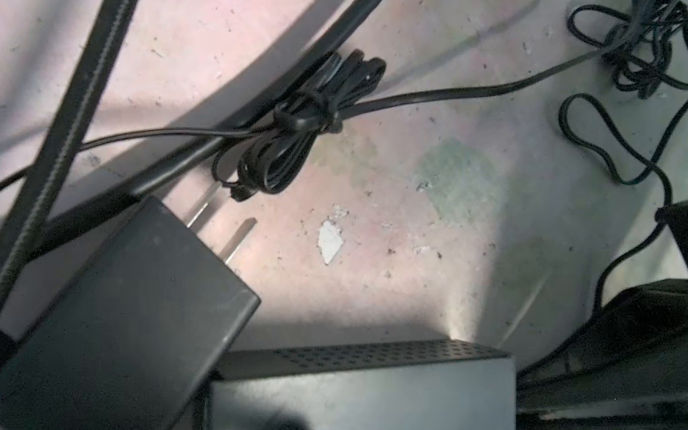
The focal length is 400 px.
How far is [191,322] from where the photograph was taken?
3.27 inches

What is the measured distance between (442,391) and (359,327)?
34 millimetres

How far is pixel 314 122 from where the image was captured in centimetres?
11.5

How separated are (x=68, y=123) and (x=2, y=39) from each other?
1.60 inches

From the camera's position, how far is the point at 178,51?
10.8 centimetres

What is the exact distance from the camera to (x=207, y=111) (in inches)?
4.41

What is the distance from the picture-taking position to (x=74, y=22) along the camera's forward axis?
3.58 inches

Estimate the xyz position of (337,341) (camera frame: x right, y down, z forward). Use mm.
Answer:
(-4, 40, 136)

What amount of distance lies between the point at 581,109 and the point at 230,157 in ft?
0.623

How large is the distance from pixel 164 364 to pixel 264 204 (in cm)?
5.6

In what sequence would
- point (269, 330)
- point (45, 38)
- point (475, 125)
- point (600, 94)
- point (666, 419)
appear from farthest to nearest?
point (600, 94) → point (475, 125) → point (666, 419) → point (269, 330) → point (45, 38)

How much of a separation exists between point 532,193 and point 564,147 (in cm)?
3.3

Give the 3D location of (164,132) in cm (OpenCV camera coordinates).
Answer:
(-4.9, -2.1, 10.1)

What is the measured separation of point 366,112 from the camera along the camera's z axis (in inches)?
5.86

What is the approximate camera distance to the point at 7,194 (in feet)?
0.264

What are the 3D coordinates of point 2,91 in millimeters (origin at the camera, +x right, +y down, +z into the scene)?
(-82, -28, 81)

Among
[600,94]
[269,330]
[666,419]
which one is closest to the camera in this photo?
[269,330]

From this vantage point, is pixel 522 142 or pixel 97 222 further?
pixel 522 142

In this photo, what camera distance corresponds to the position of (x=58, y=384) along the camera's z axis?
0.068m

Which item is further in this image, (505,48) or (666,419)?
(505,48)

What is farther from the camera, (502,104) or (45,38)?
(502,104)

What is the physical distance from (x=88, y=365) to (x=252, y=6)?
106 mm

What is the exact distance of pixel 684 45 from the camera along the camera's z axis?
291mm
